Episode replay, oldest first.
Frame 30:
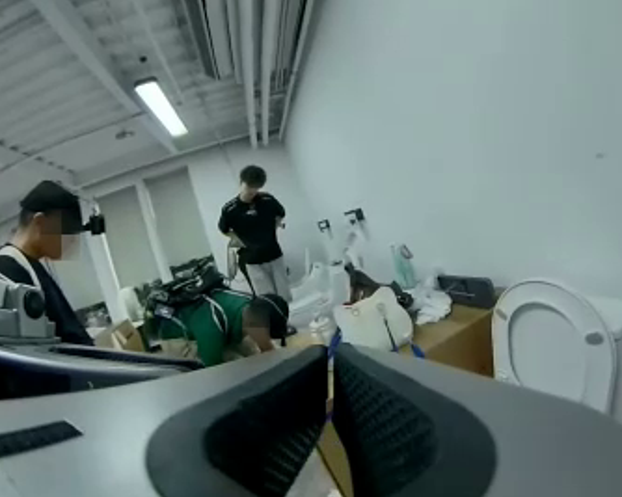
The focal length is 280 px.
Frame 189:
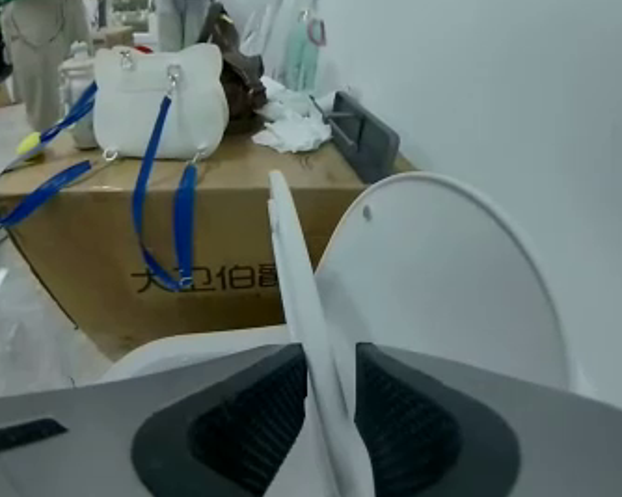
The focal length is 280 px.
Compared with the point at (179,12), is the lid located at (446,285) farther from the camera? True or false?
False
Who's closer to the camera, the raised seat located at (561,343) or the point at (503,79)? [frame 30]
The raised seat located at (561,343) is in front.
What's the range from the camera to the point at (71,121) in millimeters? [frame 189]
I'd estimate 393 millimeters.
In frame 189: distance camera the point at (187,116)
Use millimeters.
427 millimeters, roughly.
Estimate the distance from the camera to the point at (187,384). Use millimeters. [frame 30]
About 80 millimeters.
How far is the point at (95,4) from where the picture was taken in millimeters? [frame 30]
Roughly 1231 millimeters.
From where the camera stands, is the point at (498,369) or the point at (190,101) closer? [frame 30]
The nearer one is the point at (498,369).
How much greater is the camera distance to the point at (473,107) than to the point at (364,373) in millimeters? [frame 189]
Close to 304 millimeters.
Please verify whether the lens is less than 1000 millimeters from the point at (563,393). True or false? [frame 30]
True
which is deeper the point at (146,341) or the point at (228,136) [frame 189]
The point at (146,341) sits farther back.
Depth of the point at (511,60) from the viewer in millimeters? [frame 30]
I'd estimate 587 millimeters.
